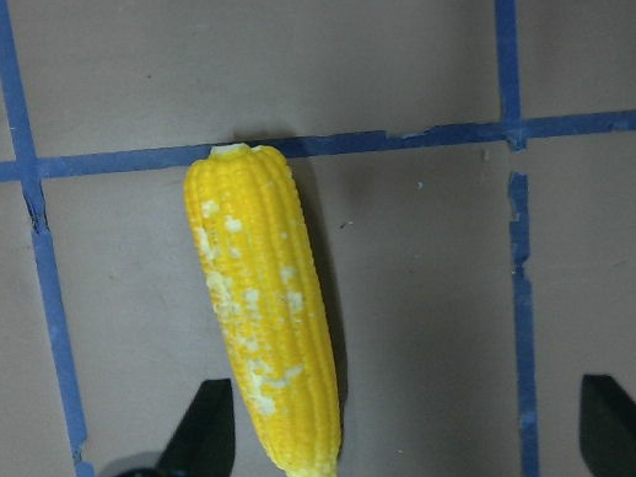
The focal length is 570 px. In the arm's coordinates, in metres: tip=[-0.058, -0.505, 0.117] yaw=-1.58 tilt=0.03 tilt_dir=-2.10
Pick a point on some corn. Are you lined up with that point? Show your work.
Corn: pixel (263, 307)
Where the gripper would land: (376, 264)
Gap right in the picture: about -0.052 m
Gap up in the picture: about -0.004 m
Picture right, in the arm's axes = (cos(yaw), sin(yaw)) = (cos(-1.58), sin(-1.58)) = (-0.009, -1.000)
Picture up, in the arm's axes = (-sin(yaw), cos(yaw)) = (1.000, -0.009)
Move = gap right * picture right + gap up * picture up = -0.052 * (-0.009, -1.000) + (-0.004) * (1.000, -0.009) = (-0.004, 0.052) m
New position = tip + move = (-0.058, -0.505) + (-0.004, 0.052) = (-0.062, -0.453) m
Length of the move = sqrt((-0.004)^2 + 0.052^2) = 0.052 m
Lined up (within 0.02 m)? 0.052 >= 0.02, so no
